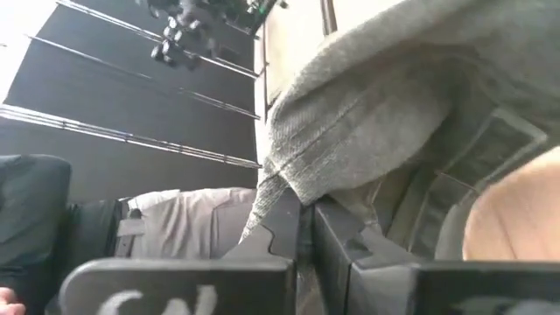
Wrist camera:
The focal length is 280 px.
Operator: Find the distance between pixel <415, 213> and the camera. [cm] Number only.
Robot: 14.7
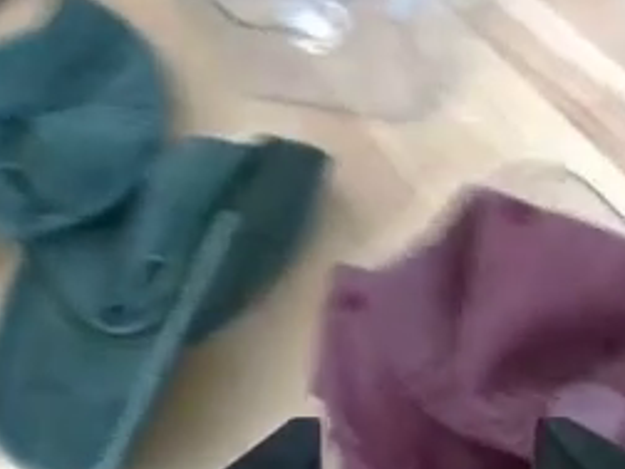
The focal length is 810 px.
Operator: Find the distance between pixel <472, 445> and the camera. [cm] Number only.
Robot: 22.5
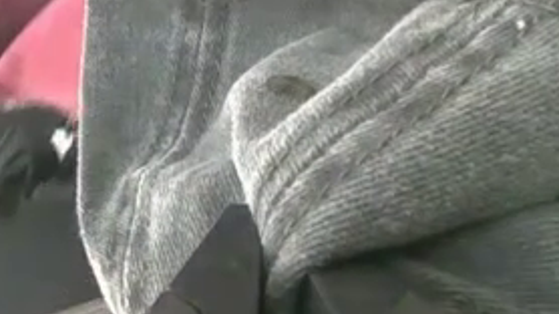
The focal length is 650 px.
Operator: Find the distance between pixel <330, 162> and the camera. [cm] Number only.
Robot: 9.0
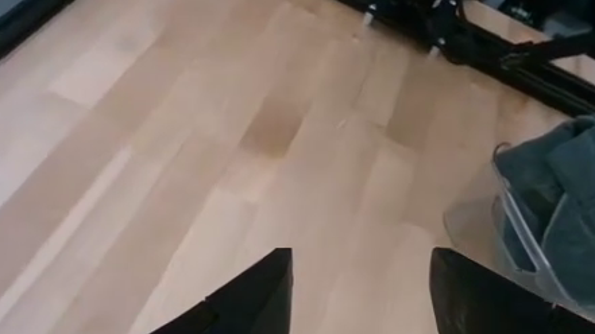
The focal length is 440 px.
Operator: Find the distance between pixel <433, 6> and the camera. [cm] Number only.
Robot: 63.1
